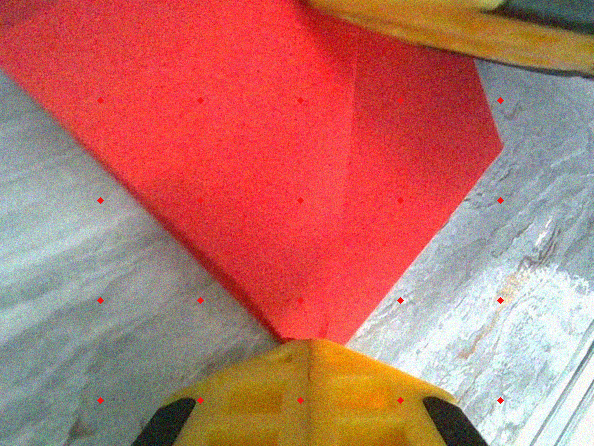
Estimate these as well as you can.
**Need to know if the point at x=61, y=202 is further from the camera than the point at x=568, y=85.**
no

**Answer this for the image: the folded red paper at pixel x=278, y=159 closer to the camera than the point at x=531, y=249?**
yes

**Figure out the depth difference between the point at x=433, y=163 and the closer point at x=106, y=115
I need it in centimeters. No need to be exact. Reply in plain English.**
About 5 centimetres further away.

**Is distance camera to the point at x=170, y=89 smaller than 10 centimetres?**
yes

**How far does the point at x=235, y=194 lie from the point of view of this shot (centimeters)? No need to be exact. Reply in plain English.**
It's 8 centimetres away.

